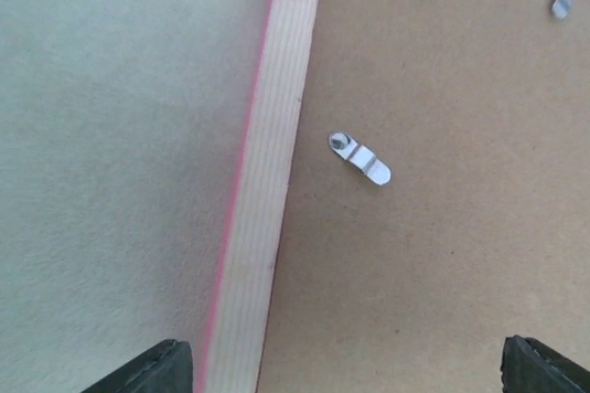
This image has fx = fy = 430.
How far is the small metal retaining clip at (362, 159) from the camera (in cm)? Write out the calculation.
Physical span ~ 2.6 cm
Edges: (331, 135), (389, 179)
Span in pixels = sqrt((389 - 331)**2 + (179 - 135)**2) = 73 px
Distance from the camera = focal length * physical span / span in pixels = 430 * 2.6 / 73 = 15.3 cm
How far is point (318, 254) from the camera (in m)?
0.146
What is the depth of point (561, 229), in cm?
18.5
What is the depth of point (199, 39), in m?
0.142
